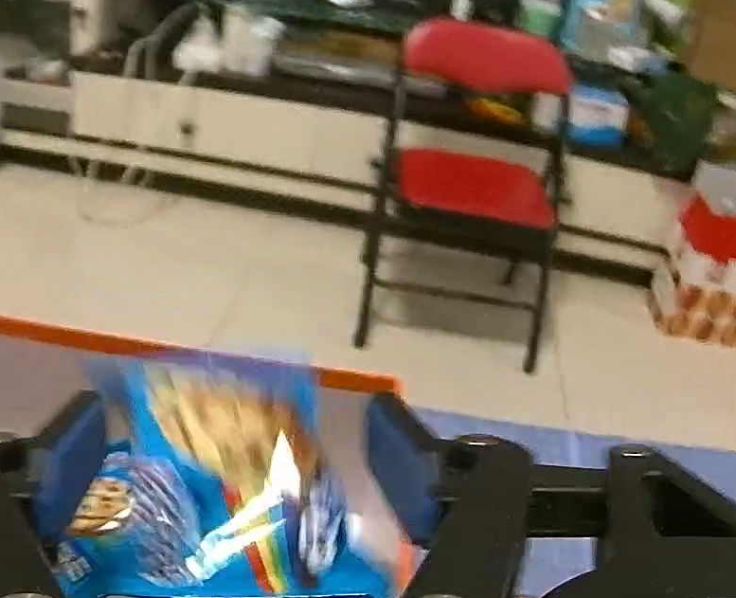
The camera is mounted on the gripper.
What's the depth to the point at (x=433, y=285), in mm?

Maybe 1379 millimetres.

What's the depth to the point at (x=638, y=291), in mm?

Maybe 1494 millimetres.

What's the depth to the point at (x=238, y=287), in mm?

Maybe 1283 millimetres.

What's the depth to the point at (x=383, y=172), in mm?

Maybe 1174 millimetres.

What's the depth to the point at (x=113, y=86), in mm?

Maybe 1409 millimetres.

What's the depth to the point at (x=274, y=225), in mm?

Maybe 1479 millimetres.

